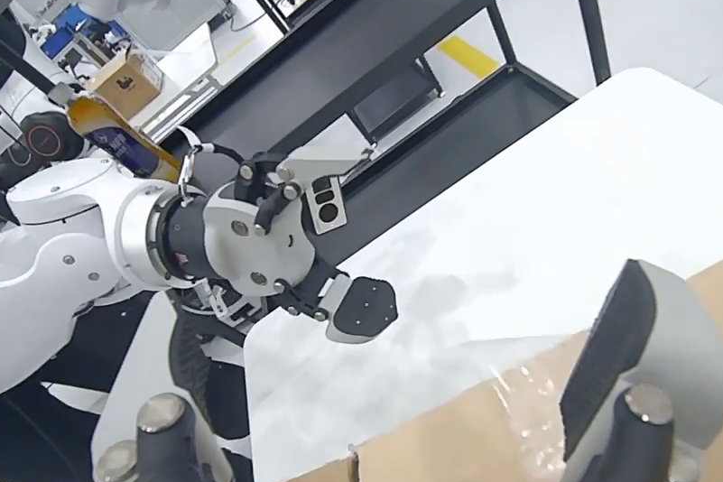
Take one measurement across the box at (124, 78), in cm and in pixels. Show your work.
Real size ≈ 17.6 cm
Edge pixels: (106, 64), (152, 100)
Size in the image = √((152 − 106)² + (100 − 64)²) = 58 px
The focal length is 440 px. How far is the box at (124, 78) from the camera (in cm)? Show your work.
Depth = focal length × real size ÷ size in the image = 440 × 17.6 ÷ 58 = 133.5 cm
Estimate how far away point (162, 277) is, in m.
0.294
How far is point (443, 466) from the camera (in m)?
0.186
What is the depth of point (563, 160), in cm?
46.7
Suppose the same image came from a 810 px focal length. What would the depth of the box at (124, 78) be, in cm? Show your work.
Depth = focal length × real size ÷ size in the image = 810 × 17.6 ÷ 58 = 245.8 cm
